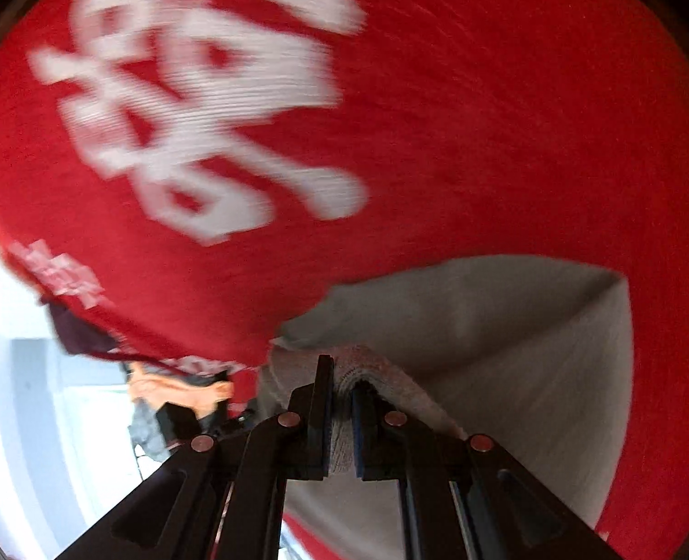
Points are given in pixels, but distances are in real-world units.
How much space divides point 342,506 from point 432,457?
0.174m

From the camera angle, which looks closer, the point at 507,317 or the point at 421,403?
the point at 421,403

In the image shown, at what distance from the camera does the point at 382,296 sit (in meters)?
0.193

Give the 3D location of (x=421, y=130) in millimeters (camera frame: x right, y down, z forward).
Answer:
(32, -62, 101)

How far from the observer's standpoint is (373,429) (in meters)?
0.076

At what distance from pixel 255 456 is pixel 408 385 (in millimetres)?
58

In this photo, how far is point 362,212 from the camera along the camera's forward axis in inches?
5.92

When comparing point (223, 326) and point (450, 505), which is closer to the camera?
point (450, 505)

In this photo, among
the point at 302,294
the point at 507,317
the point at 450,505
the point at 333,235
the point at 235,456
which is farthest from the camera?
the point at 302,294

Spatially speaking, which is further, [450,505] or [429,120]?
[429,120]

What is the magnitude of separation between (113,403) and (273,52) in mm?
3854

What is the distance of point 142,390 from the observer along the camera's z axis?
927 millimetres

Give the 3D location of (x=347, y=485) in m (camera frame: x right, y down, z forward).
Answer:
(0.003, 0.151, 0.168)

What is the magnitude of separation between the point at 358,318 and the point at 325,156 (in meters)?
0.129

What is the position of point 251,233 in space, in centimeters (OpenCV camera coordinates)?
(-5.7, -2.9, 16.7)

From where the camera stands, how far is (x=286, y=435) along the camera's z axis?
0.072 m

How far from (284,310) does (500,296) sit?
216 mm

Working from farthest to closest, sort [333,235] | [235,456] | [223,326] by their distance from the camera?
[223,326]
[333,235]
[235,456]

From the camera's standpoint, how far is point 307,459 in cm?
6.6

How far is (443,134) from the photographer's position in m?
0.102

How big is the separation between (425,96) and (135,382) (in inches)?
54.82

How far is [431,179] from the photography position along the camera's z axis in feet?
0.412

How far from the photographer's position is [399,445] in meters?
0.071
